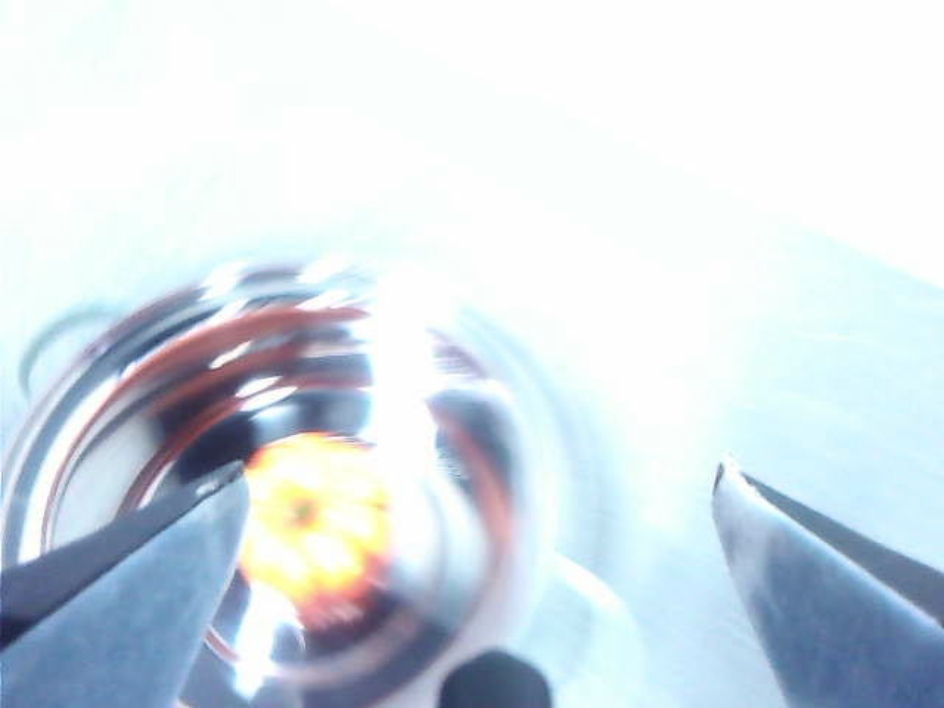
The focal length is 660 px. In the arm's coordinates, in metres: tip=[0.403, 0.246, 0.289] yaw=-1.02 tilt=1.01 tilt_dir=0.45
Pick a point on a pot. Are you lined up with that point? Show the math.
Pot: pixel (89, 428)
Spot straight below the gripper: (395, 702)
Error right in the picture ~ -0.153 m
Error up in the picture ~ 0.091 m
Picture right, in the arm's axes = (cos(yaw), sin(yaw)) = (cos(-1.02), sin(-1.02)) = (0.523, -0.852)
Picture up, in the arm's axes = (-sin(yaw), cos(yaw)) = (0.852, 0.523)
Move = error right * picture right + error up * picture up = -0.153 * (0.523, -0.852) + 0.091 * (0.852, 0.523) = (-0.002, 0.178) m
New position = tip + move = (0.403, 0.246) + (-0.002, 0.178) = (0.401, 0.424) m
Distance to move = sqrt((-0.002)**2 + 0.178**2) = 0.178 m
Lined up (within 0.02 m)? 0.178 >= 0.02, so no
